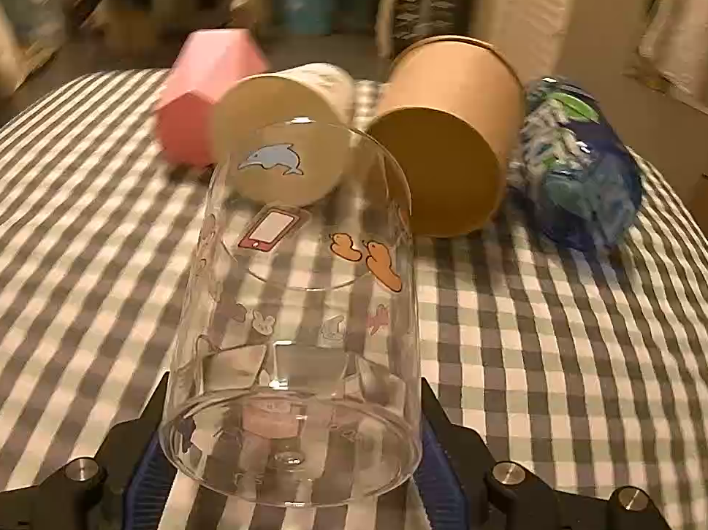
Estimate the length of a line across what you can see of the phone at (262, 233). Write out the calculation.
Real size ≈ 1.4 cm
Opposite edges: (247, 248), (290, 209)
Size in the image = sqrt((290 - 247)^2 + (248 - 209)^2) = 58 px
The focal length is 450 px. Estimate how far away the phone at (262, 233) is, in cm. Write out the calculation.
Distance = focal length * real size / size in the image = 450 * 1.4 / 58 = 10.9 cm
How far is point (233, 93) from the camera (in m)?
0.204
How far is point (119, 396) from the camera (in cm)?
15.1
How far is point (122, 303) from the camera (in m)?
0.183
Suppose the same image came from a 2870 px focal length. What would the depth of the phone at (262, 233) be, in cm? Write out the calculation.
Distance = focal length * real size / size in the image = 2870 * 1.4 / 58 = 69.3 cm
